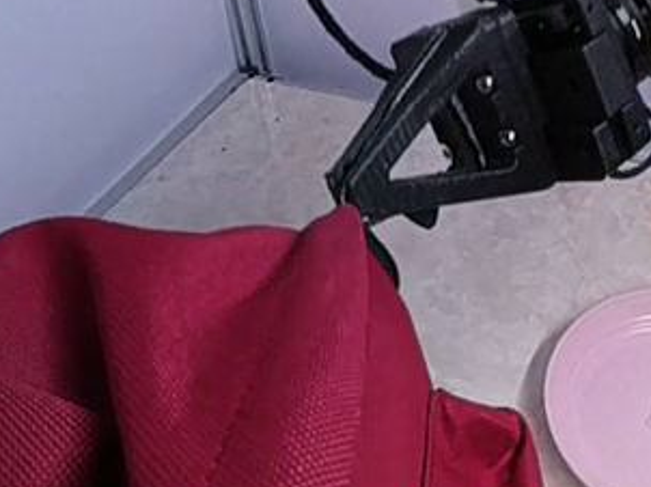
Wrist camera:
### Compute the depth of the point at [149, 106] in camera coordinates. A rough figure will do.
Roughly 83 cm.

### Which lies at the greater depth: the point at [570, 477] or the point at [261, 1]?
The point at [261, 1].

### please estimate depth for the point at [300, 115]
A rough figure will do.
Roughly 84 cm.

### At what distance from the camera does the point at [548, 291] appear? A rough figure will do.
Roughly 61 cm.

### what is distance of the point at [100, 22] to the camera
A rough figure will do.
Roughly 73 cm.

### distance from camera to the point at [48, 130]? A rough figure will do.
Roughly 71 cm.

